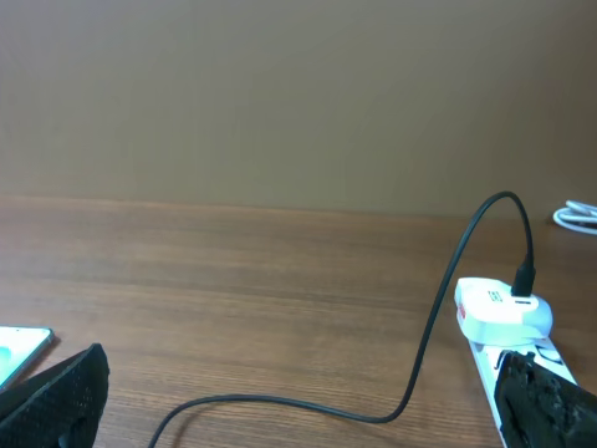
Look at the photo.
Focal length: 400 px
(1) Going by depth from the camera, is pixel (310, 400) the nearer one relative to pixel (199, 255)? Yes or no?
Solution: Yes.
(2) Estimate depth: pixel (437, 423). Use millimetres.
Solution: 296
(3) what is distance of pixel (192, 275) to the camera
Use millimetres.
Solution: 474
